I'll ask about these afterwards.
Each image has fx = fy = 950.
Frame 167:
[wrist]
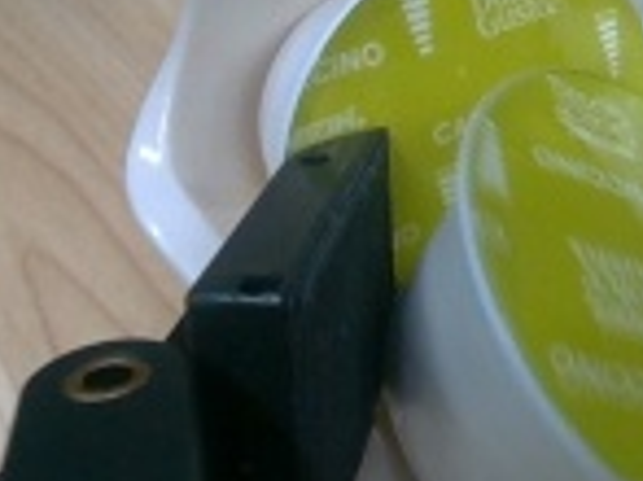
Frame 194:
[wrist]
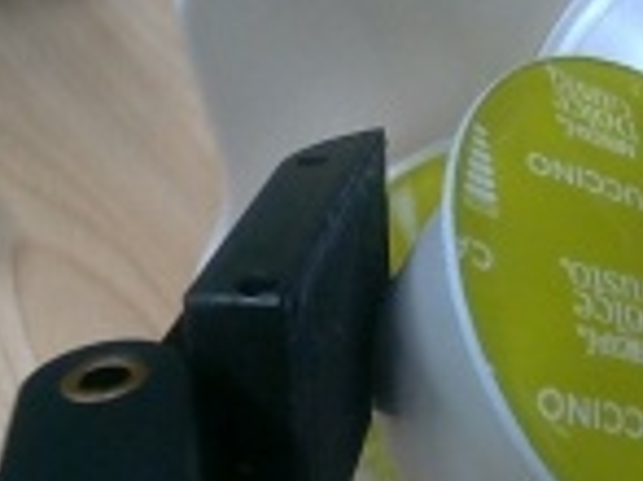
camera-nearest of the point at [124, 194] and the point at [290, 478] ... The point at [290, 478].
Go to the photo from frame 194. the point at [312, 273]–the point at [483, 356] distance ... 14 mm.
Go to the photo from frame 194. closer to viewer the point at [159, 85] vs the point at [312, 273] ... The point at [312, 273].
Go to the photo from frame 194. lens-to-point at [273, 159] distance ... 143 mm.
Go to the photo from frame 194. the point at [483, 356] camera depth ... 72 mm.
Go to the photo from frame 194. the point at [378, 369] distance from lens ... 87 mm.
